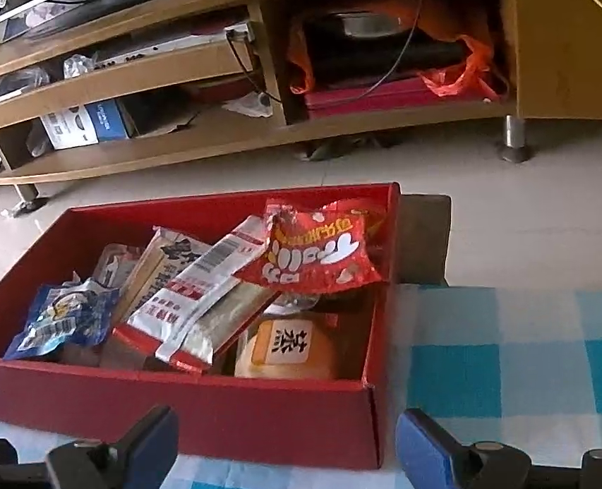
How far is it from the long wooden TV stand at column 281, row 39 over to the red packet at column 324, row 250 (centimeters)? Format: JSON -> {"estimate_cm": 67.3}
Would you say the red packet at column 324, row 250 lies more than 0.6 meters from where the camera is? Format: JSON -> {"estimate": false}
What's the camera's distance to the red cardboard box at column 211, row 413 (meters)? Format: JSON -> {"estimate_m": 0.249}
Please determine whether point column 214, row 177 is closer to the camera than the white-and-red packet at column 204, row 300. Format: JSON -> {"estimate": false}
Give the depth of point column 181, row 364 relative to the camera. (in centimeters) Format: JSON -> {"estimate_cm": 24.8}
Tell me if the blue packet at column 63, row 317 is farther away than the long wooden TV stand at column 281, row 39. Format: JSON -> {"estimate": false}
